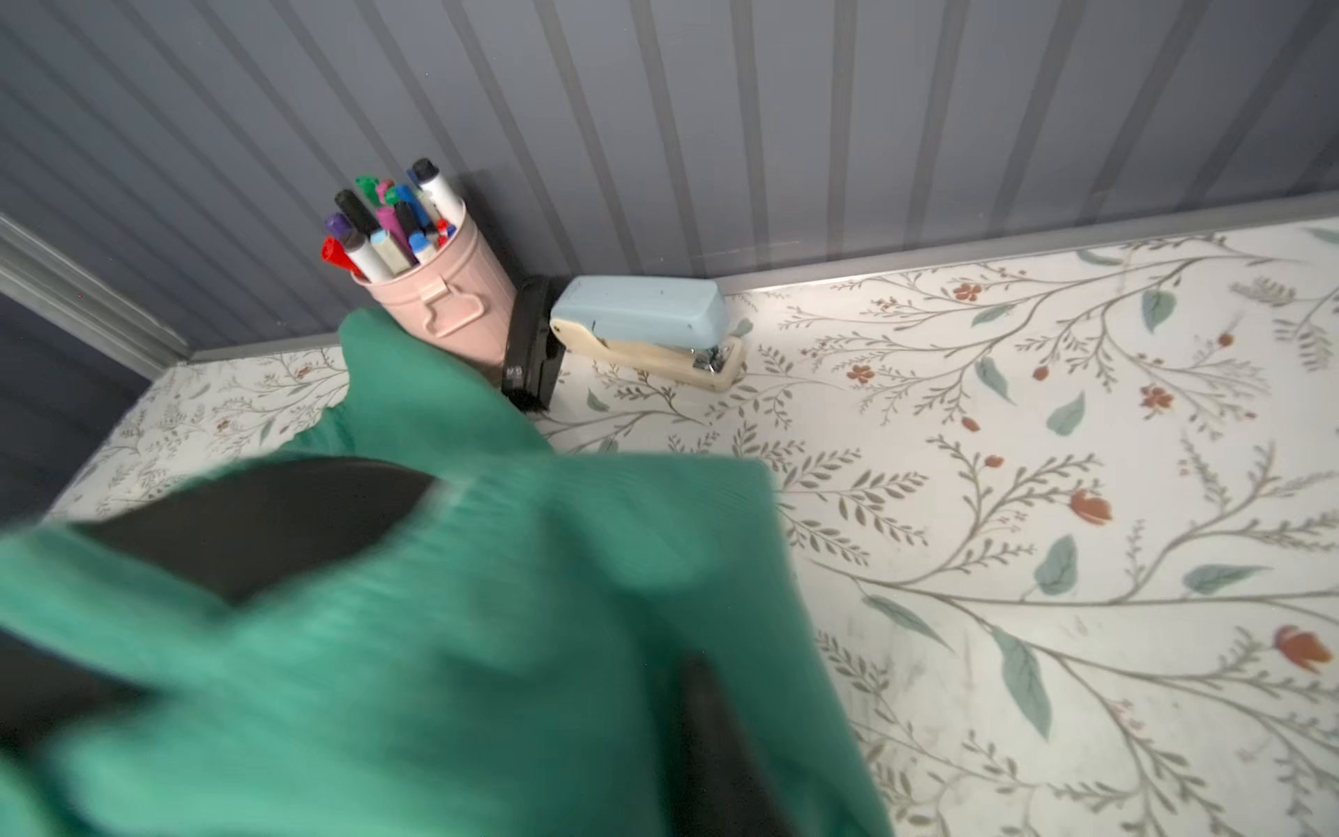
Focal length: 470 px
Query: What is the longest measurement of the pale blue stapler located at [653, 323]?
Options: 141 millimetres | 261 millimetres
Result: 141 millimetres
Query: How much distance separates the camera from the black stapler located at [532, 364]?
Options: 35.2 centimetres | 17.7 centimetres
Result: 35.2 centimetres
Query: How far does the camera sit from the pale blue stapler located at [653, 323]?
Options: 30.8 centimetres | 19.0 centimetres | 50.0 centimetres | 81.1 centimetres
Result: 30.8 centimetres
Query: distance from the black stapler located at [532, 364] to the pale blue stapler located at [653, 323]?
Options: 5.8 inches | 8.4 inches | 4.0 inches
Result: 4.0 inches
